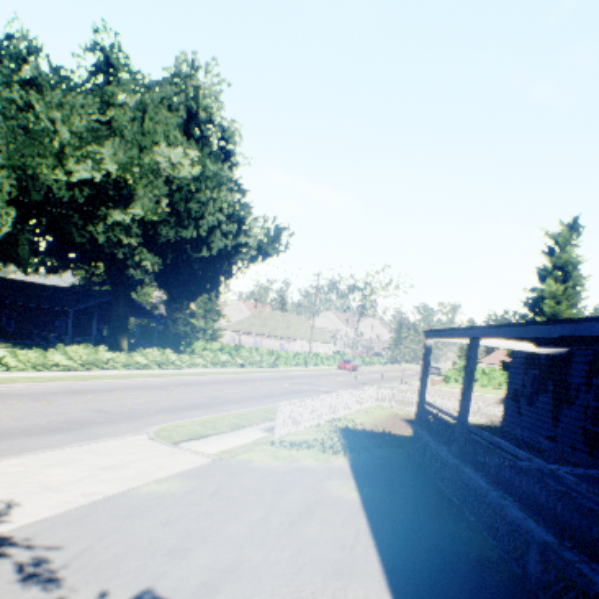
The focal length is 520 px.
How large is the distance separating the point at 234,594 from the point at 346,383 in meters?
40.8

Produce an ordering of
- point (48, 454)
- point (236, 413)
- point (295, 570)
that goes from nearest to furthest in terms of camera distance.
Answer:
point (295, 570)
point (48, 454)
point (236, 413)

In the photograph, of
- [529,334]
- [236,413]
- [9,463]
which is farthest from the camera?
[236,413]

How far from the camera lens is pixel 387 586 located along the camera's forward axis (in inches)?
290

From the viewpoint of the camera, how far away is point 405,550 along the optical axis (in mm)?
8870

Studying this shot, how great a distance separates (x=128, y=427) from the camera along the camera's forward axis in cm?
1668

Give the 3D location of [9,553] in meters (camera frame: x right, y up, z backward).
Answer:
(-4.15, -3.67, -7.21)

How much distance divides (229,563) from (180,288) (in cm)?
3962

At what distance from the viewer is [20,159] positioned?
3077 centimetres

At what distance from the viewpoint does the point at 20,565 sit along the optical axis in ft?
22.7

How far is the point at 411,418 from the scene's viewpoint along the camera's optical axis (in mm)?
27999

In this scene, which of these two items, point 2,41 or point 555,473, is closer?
point 555,473

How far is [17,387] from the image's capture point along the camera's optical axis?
22.6m

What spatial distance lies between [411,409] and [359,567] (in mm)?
23595

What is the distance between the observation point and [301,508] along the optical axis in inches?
419

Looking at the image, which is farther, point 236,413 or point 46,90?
point 46,90

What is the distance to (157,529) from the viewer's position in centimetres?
866

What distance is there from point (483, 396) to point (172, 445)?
3514cm

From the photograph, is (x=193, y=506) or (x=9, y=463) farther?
(x=9, y=463)

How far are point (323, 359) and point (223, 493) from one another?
60.5 meters

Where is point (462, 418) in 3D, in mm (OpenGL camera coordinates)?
(4164, -3078, -12894)

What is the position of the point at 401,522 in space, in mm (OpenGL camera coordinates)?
(2155, -4727, -10371)

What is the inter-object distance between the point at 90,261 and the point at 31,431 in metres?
24.6
